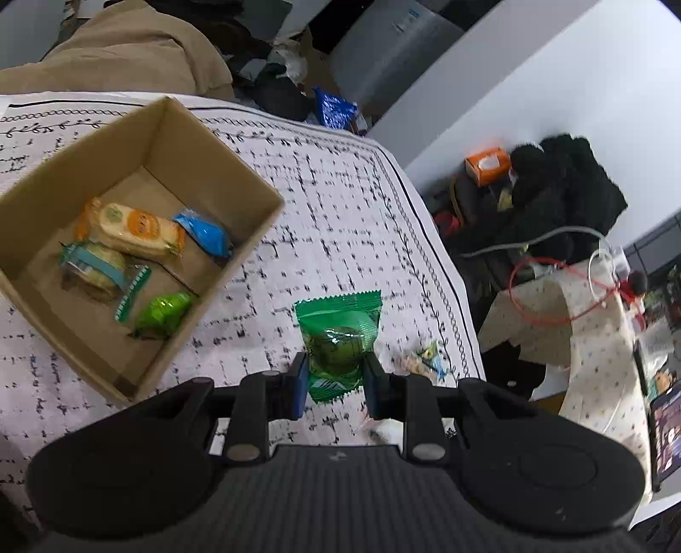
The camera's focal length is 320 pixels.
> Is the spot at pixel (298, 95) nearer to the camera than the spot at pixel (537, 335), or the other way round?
the spot at pixel (537, 335)
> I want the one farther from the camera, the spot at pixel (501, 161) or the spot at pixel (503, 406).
the spot at pixel (501, 161)
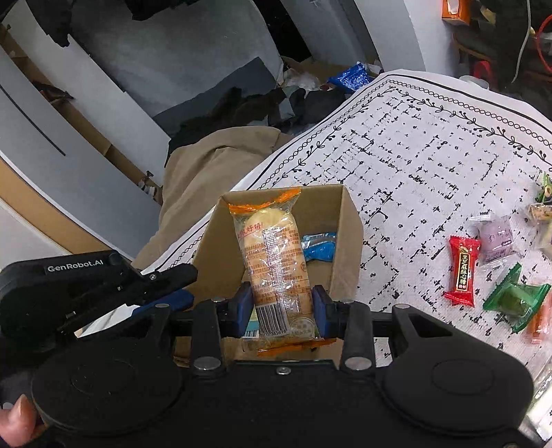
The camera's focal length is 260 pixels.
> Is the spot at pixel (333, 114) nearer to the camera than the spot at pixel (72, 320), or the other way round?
the spot at pixel (72, 320)
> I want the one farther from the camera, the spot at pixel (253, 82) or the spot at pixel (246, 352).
the spot at pixel (253, 82)
